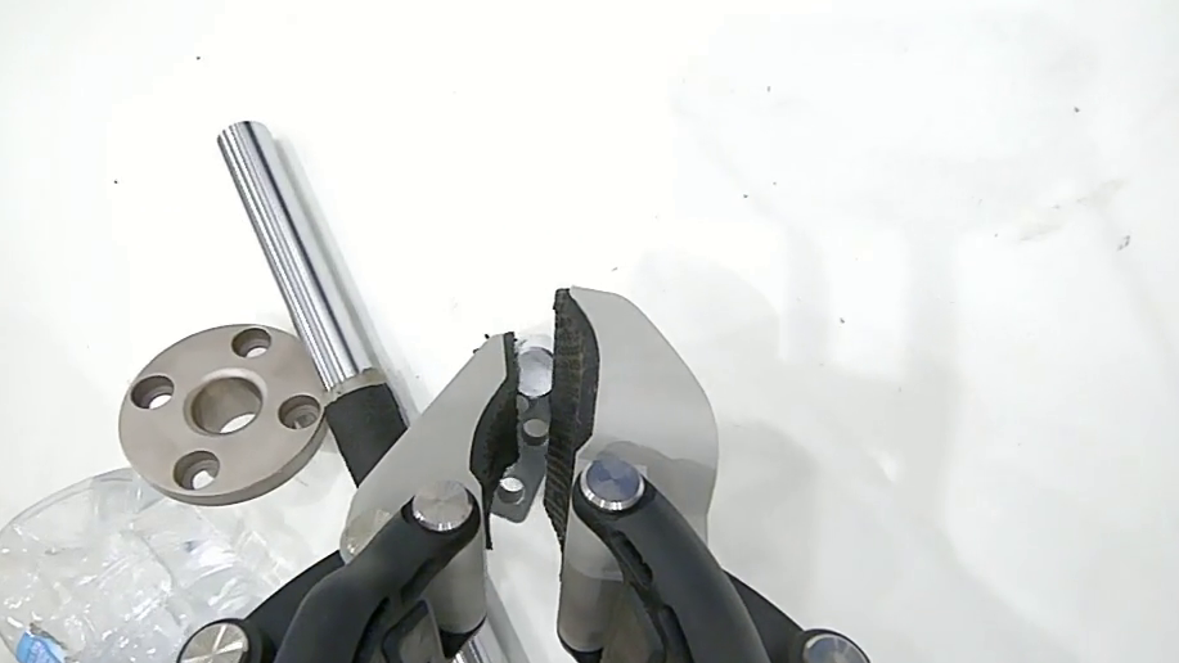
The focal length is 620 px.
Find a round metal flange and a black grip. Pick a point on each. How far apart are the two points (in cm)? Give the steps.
Round metal flange: at (221, 418), depth: about 17.8 cm
Black grip: at (364, 422), depth: about 16.3 cm
Gap in the image plane: about 4.4 cm
Depth gap = 17.8 - 16.3 = 1.5 cm
Distance = sqrt(gap in the image plane^2 + depth gap^2) = sqrt(4.4^2 + 1.5^2) = 4.6 cm
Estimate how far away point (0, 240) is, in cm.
28.8
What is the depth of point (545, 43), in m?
0.146
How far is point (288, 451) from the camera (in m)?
0.166
